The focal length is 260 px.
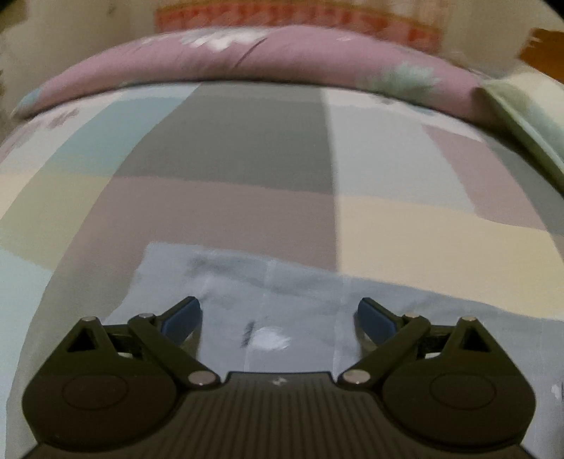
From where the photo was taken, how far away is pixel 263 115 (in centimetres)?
32.2

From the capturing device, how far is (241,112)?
0.327 metres

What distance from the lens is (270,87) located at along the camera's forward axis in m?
0.407

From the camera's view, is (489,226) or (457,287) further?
(489,226)

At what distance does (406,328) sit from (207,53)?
56.2cm

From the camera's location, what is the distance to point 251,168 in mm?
242

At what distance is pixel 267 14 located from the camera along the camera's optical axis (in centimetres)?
145.0

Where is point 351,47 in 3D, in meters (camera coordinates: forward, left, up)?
(0.395, -0.140, 0.366)

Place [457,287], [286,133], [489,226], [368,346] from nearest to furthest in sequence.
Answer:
[368,346]
[457,287]
[489,226]
[286,133]

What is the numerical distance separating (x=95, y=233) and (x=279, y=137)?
8.46 inches

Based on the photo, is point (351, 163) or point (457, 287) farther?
point (351, 163)

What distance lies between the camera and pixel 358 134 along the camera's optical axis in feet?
0.987

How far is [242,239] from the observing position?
0.614 feet

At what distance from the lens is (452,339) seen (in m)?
0.070

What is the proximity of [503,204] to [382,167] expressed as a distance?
0.178 metres

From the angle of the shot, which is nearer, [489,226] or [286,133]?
[489,226]

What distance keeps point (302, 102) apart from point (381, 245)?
274 millimetres

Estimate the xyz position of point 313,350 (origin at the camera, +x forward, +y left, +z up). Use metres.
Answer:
(0.138, -0.020, -0.064)

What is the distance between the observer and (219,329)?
5.66 inches

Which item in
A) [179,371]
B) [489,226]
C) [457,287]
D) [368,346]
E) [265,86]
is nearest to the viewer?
[179,371]

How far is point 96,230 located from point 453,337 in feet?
0.814

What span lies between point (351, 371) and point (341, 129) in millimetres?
306

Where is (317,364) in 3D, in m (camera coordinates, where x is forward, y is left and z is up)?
(0.133, -0.022, -0.071)
